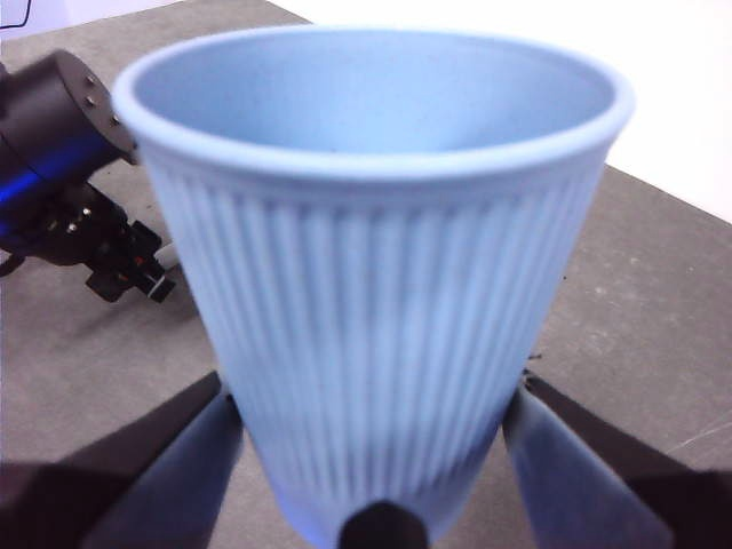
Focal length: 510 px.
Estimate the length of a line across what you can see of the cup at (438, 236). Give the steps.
Real size ≈ 6.3 cm
Edge pixels: (207, 330), (600, 172)
Apparent size = sqrt((600 - 207)^2 + (330 - 172)^2) = 424 px
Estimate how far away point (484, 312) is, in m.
0.071
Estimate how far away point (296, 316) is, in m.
0.068
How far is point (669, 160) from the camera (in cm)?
69.2
